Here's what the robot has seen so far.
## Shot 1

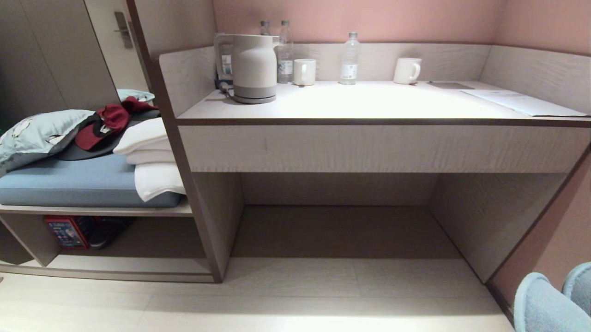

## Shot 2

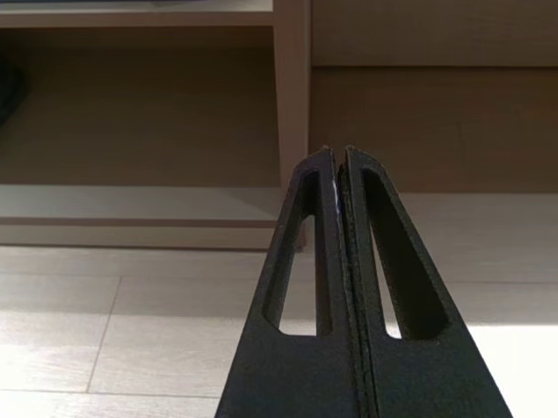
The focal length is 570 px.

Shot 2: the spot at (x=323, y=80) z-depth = 124 cm
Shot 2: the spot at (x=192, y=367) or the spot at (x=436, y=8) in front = the spot at (x=192, y=367)
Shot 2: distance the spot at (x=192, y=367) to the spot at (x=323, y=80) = 69 cm
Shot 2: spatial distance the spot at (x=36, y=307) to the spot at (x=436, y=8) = 94 cm
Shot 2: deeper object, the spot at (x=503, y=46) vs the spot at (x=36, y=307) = the spot at (x=503, y=46)
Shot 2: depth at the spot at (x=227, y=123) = 106 cm
